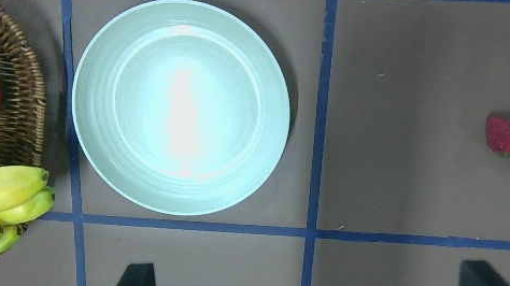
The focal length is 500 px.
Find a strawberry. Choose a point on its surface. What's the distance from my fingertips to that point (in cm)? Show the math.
Where the fingertips would meet: at (306, 272), depth ≈ 15.9 cm
Strawberry: at (504, 132), depth ≈ 45.5 cm
Ahead = object depth - fingertip depth = 45.5 - 15.9 = 29.6 cm
Right of the fingertips ≈ 20.0 cm
Down from the fingertips ≈ -5.4 cm
Total distance = sqrt(ahead^2 + right^2 + down^2) = sqrt(29.6^2 + 20.0^2 + (-5.4)^2) = 36.1 cm
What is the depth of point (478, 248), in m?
0.51
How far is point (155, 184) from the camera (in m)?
0.49
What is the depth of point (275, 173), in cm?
49.4
